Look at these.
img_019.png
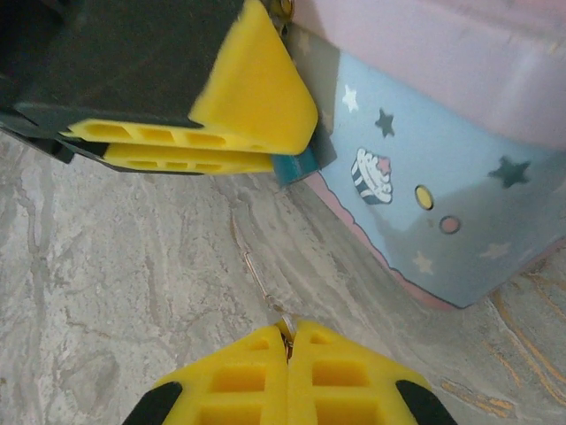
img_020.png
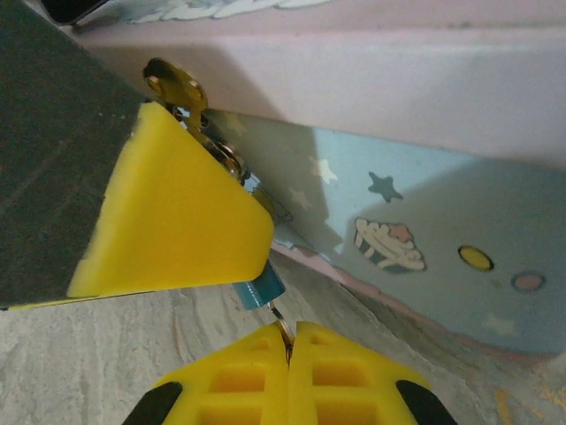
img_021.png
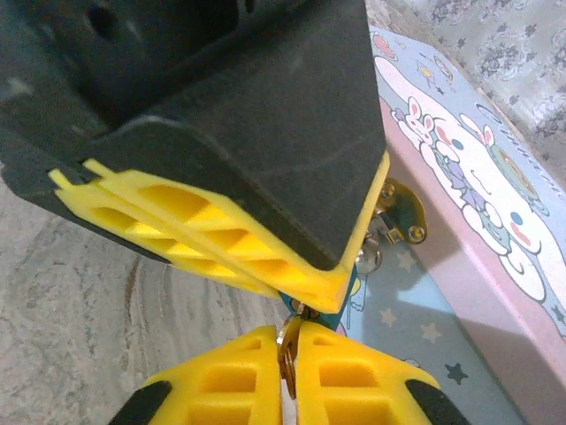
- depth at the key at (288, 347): 8.1 centimetres
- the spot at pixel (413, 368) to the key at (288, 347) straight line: 2.8 centimetres
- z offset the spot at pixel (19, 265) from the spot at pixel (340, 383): 4.0 centimetres
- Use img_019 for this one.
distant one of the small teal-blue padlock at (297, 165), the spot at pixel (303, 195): The spot at pixel (303, 195)
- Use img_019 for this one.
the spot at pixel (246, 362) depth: 7.2 centimetres
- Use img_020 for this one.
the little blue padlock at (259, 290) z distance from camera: 8.4 centimetres
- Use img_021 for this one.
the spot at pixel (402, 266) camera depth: 10.9 centimetres
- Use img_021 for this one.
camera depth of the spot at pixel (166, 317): 12.6 centimetres
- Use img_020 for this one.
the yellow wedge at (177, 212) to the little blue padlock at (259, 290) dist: 3.1 centimetres
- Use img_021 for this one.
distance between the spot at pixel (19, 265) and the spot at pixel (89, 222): 6.8 centimetres
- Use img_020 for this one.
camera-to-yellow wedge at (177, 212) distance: 6.3 centimetres
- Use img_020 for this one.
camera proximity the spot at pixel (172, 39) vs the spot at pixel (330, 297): The spot at pixel (172, 39)
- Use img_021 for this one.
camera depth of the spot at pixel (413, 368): 6.8 centimetres
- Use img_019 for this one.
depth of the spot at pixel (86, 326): 20.0 centimetres
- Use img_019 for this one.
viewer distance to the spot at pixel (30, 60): 7.5 centimetres
